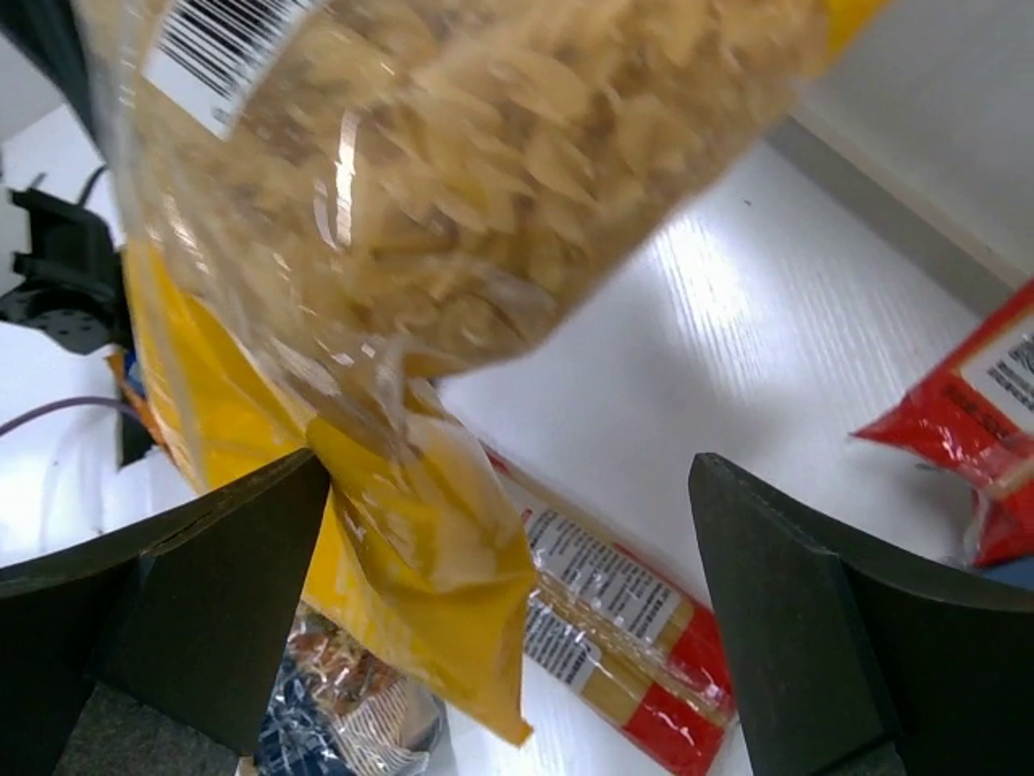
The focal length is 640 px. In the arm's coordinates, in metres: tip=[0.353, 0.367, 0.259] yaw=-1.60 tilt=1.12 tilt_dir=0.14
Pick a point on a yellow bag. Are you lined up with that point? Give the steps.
Yellow bag: pixel (422, 569)
Spot straight below the gripper: (658, 501)
Error right in the image ≈ -0.017 m
Error up in the image ≈ -0.024 m
Image right, in the arm's axes = (cos(yaw), sin(yaw)) = (cos(-1.60), sin(-1.60)) = (-0.029, -1.000)
Image up, in the arm's axes = (-sin(yaw), cos(yaw)) = (1.000, -0.029)
Move = error right × image right + error up × image up = -0.017 × (-0.029, -1.000) + (-0.024) × (1.000, -0.029) = (-0.024, 0.018) m
Goal = tip + move = (0.353, 0.367) + (-0.024, 0.018) = (0.329, 0.385) m
Distance to move = √((-0.024)² + 0.018²) = 0.030 m
Lined up (within 0.02 m)? 0.030 ≥ 0.02, so no
